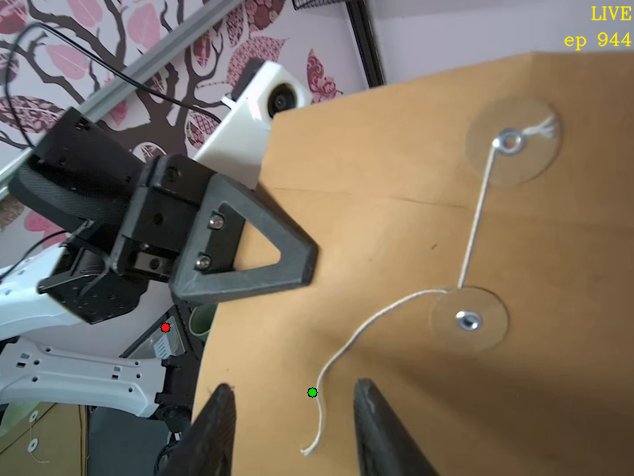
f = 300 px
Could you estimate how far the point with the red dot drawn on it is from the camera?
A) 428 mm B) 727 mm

B

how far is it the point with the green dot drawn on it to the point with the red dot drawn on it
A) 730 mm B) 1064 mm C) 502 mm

A

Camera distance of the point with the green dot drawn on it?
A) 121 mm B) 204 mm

A

